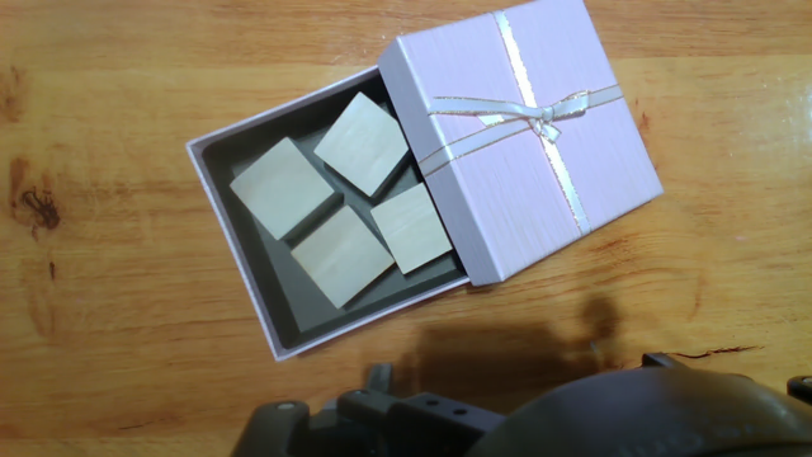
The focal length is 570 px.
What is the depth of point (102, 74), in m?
0.424
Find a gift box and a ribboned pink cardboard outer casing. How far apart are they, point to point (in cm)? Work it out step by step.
Gift box: at (495, 84), depth: about 34.6 cm
Ribboned pink cardboard outer casing: at (497, 196), depth: about 33.4 cm
Offset in the image plane: about 6.8 cm
Depth offset = 34.6 - 33.4 = 1.2 cm
Total distance = sqrt(offset in the image plane^2 + depth offset^2) = sqrt(6.8^2 + 1.2^2) = 6.9 cm
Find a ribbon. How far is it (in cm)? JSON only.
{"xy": [511, 118], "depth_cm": 34.6}
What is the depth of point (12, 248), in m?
0.425
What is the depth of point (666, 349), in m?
0.427
